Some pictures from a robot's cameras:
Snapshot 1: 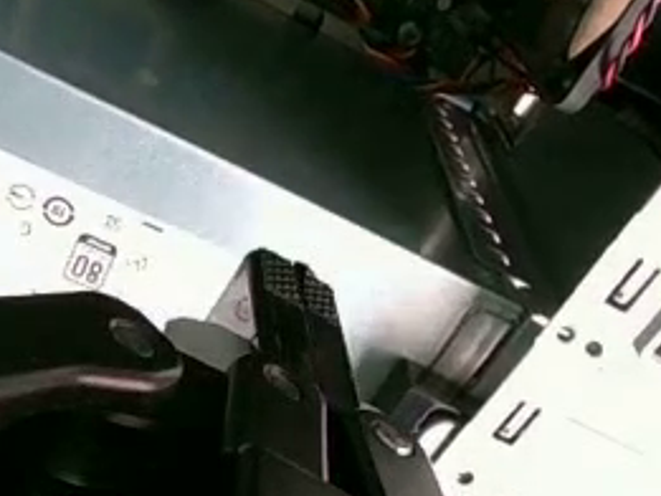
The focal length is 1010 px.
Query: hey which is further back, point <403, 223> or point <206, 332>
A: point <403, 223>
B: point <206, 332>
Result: A
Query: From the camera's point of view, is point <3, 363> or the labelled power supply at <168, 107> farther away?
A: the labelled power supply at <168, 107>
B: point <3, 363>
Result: A
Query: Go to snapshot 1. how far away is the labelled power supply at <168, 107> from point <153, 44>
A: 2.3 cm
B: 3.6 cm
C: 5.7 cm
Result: B
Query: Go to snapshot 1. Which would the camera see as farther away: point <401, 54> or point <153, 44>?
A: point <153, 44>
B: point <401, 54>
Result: B
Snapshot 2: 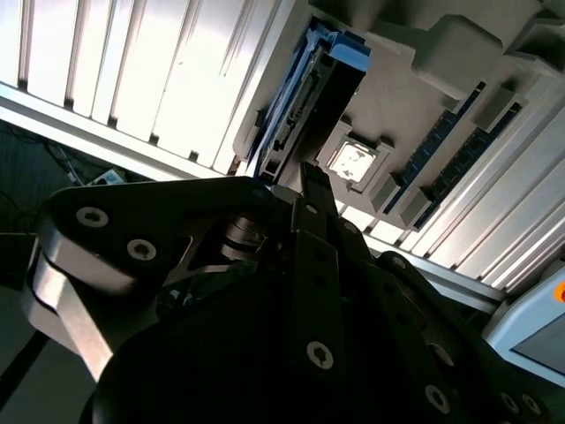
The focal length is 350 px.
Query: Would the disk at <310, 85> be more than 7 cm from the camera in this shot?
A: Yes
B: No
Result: A
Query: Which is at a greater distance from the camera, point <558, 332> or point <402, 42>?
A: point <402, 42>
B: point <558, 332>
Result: B
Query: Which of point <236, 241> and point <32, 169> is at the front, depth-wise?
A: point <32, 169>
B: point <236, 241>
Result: B
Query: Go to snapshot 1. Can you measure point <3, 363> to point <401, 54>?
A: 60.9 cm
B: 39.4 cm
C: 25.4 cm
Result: C
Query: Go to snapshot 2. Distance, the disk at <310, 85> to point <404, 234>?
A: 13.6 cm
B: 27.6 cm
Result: B
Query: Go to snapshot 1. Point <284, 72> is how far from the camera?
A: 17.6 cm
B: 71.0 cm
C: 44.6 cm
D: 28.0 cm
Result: D
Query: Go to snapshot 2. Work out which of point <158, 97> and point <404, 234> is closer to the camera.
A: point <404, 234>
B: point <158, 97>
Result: B
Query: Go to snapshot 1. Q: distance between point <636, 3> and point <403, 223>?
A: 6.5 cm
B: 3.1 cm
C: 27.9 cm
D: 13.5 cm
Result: A
